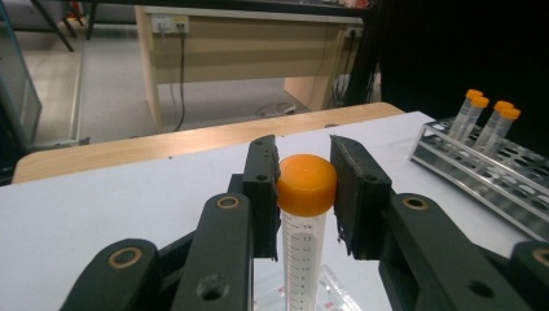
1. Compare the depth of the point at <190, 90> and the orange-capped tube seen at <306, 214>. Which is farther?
The point at <190, 90>
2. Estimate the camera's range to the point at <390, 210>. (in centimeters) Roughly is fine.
~7 cm
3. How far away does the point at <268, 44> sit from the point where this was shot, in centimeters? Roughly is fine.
~162 cm
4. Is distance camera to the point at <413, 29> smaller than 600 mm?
Nope
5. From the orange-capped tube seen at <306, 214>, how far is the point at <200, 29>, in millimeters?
~1550 mm
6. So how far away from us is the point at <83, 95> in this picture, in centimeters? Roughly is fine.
~203 cm
